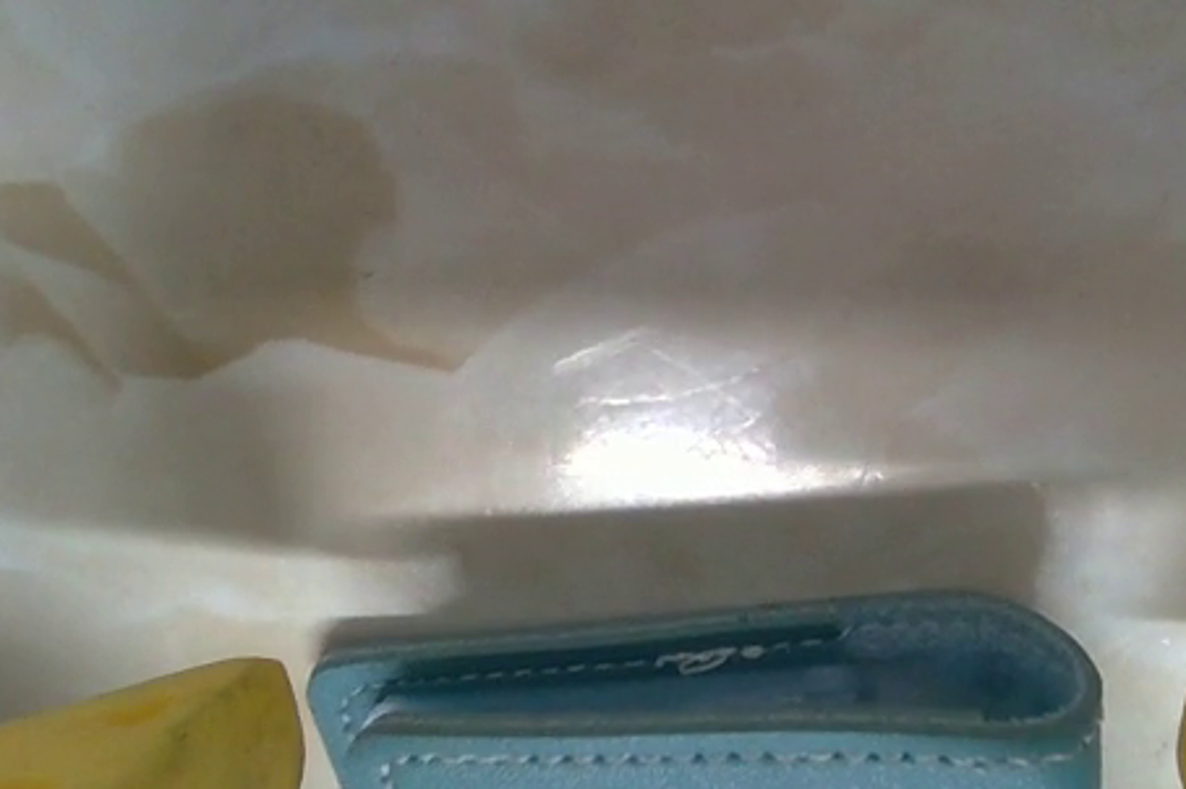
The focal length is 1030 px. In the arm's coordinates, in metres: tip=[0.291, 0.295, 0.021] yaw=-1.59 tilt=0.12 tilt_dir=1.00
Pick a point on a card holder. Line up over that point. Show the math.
Card holder: pixel (834, 766)
Going straight down, the gripper lands at: (741, 707)
Gap right in the image ≈ 0.009 m
Gap up in the image ≈ -0.002 m
Image right, in the arm's axes = (cos(yaw), sin(yaw)) = (cos(-1.59), sin(-1.59)) = (-0.019, -1.000)
Image up, in the arm's axes = (-sin(yaw), cos(yaw)) = (1.000, -0.019)
Move = gap right × image right + gap up × image up = 0.009 × (-0.019, -1.000) + (-0.002) × (1.000, -0.019) = (-0.002, -0.009) m
New position = tip + move = (0.291, 0.295) + (-0.002, -0.009) = (0.289, 0.286) m
Distance to move = √((-0.002)² + (-0.009)²) = 0.009 m
Lined up before the move (within 0.02 m)? 0.009 < 0.02, so yes
